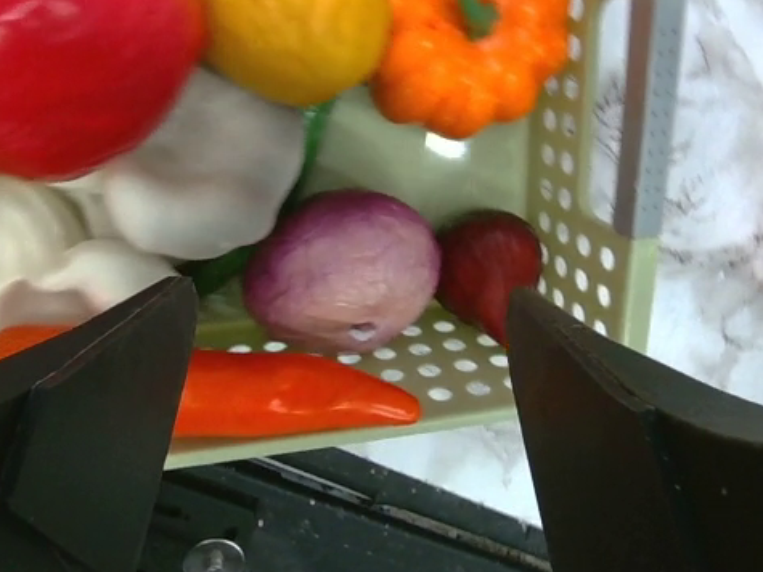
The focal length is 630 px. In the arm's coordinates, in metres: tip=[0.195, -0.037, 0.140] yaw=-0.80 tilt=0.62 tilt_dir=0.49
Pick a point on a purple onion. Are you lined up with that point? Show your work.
Purple onion: at (344, 269)
Going straight down, the gripper lands at: (311, 218)
Error right in the image ≈ 0.009 m
Error up in the image ≈ -0.015 m
Image right, in the arm's axes = (cos(yaw), sin(yaw)) = (cos(-0.80), sin(-0.80)) = (0.697, -0.717)
Image up, in the arm's axes = (-sin(yaw), cos(yaw)) = (0.717, 0.697)
Move = error right × image right + error up × image up = 0.009 × (0.697, -0.717) + (-0.015) × (0.717, 0.697) = (-0.004, -0.017) m
Target = tip + move = (0.195, -0.037) + (-0.004, -0.017) = (0.191, -0.054) m
Length of the move = √((-0.004)² + (-0.017)²) = 0.017 m
Lined up (within 0.02 m)? 0.017 < 0.02, so yes
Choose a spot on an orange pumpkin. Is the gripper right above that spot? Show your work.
Orange pumpkin: at (473, 13)
Going straight down, the gripper lands at: (311, 218)
Error right in the image ≈ 0.049 m
Error up in the image ≈ 0.068 m
Image right, in the arm's axes = (cos(yaw), sin(yaw)) = (cos(-0.80), sin(-0.80)) = (0.697, -0.717)
Image up, in the arm's axes = (-sin(yaw), cos(yaw)) = (0.717, 0.697)
Move = error right × image right + error up × image up = 0.049 × (0.697, -0.717) + 0.068 × (0.717, 0.697) = (0.083, 0.012) m
Target = tip + move = (0.195, -0.037) + (0.083, 0.012) = (0.278, -0.025) m
Length of the move = √(0.083² + 0.012²) = 0.084 m
Lined up (within 0.02 m)? 0.084 ≥ 0.02, so no
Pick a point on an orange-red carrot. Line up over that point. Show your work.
Orange-red carrot: at (273, 392)
Going straight down, the gripper lands at: (311, 218)
Error right in the image ≈ -0.017 m
Error up in the image ≈ -0.048 m
Image right, in the arm's axes = (cos(yaw), sin(yaw)) = (cos(-0.80), sin(-0.80)) = (0.697, -0.717)
Image up, in the arm's axes = (-sin(yaw), cos(yaw)) = (0.717, 0.697)
Move = error right × image right + error up × image up = -0.017 × (0.697, -0.717) + (-0.048) × (0.717, 0.697) = (-0.046, -0.021) m
Target = tip + move = (0.195, -0.037) + (-0.046, -0.021) = (0.149, -0.058) m
Length of the move = √((-0.046)² + (-0.021)²) = 0.051 m
Lined up before moving (within 0.02 m)? 0.051 ≥ 0.02, so no
